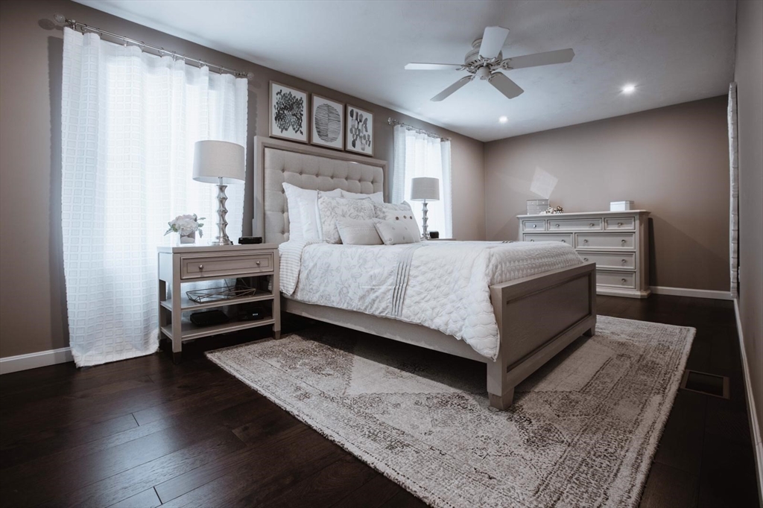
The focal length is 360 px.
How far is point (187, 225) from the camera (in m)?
2.56
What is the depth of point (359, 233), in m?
2.89
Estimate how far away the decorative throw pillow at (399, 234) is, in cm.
296.3
